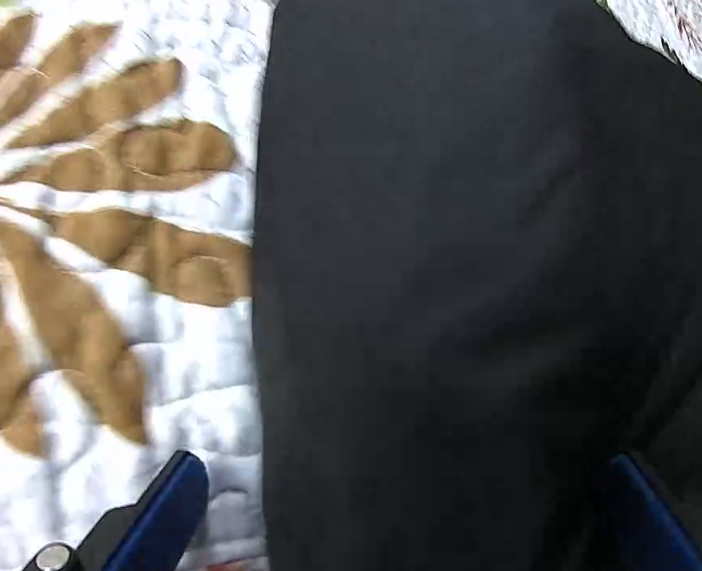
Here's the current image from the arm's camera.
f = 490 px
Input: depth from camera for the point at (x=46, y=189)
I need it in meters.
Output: About 0.116 meters from the camera.
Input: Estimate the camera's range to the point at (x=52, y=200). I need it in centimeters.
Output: That's 11.7 centimeters.
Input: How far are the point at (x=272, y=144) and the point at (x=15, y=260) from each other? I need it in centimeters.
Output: It's about 8.0 centimeters.
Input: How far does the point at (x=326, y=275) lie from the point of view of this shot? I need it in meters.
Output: Maybe 0.122 meters.
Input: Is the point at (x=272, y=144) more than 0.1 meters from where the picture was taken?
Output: yes
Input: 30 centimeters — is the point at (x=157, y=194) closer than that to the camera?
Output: yes
